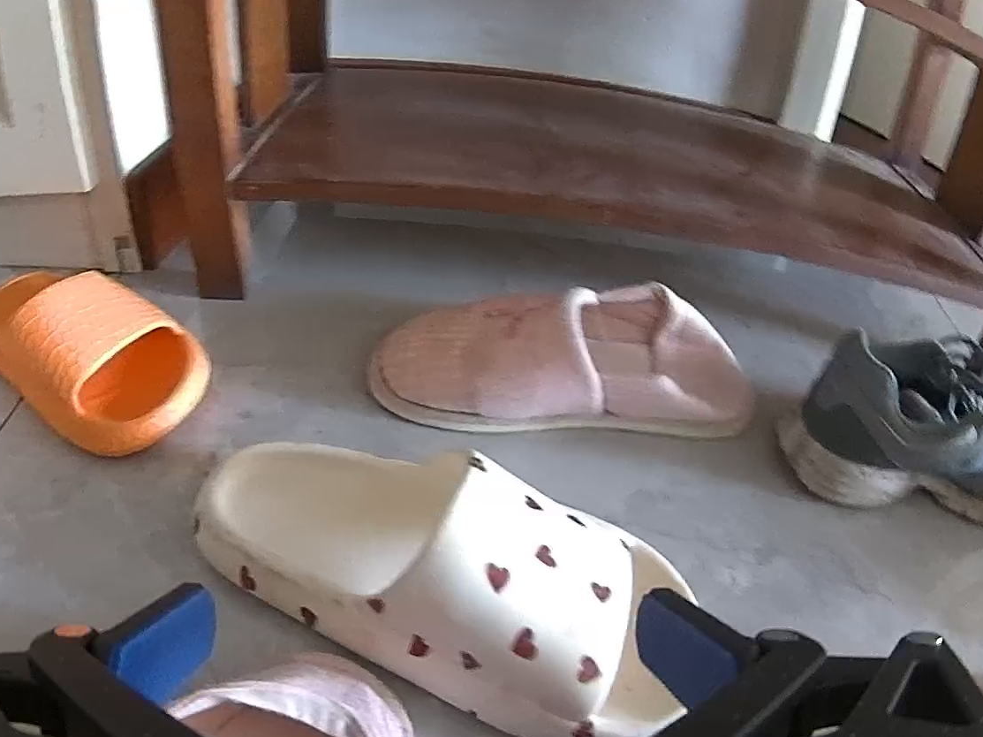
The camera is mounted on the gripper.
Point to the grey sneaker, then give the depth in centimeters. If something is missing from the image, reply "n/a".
column 907, row 419, 31 cm
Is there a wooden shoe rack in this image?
yes
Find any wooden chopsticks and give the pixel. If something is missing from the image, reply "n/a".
n/a
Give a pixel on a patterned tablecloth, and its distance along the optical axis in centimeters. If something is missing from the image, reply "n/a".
n/a
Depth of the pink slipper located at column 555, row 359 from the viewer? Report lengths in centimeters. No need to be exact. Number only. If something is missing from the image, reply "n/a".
35
